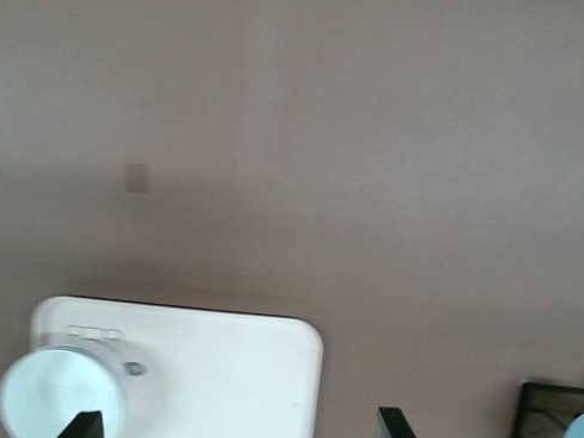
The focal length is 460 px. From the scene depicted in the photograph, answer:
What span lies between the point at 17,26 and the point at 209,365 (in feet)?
1.293

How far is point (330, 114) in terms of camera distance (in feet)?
1.525

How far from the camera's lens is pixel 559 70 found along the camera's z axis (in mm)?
466

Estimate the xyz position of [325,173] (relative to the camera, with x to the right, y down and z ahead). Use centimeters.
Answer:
(3.4, -4.5, 47.1)

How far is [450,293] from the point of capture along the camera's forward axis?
1.603 ft

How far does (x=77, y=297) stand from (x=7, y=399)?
11.7cm

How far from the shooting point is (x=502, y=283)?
0.489 m

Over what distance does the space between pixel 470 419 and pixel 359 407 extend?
4.93 inches

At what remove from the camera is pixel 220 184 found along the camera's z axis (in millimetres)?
470

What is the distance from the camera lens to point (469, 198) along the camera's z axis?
0.478 meters

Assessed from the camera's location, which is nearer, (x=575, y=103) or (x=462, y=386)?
(x=575, y=103)

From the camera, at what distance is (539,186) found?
1.569 feet

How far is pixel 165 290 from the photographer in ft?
1.578

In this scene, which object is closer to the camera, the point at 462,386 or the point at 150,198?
the point at 150,198

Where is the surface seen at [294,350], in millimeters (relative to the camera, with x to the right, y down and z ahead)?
(3, 142, 489)

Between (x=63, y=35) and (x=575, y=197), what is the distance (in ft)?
1.766

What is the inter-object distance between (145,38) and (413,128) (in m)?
0.279

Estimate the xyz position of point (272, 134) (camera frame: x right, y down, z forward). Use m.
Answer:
(-0.020, -0.084, 0.466)

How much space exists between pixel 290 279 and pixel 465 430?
26.2cm

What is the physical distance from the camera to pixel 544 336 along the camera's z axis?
0.497 metres
